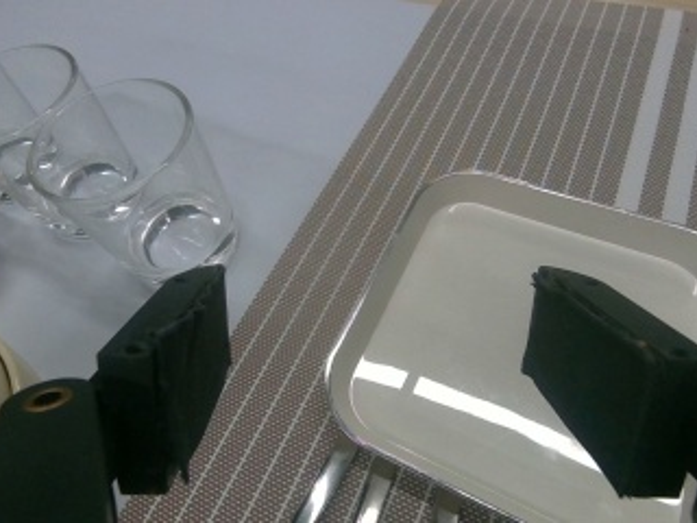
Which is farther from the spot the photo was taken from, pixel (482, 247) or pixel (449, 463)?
pixel (482, 247)
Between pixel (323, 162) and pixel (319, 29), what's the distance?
0.139 m
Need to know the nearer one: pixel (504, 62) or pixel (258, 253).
pixel (258, 253)
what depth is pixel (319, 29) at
0.364 m
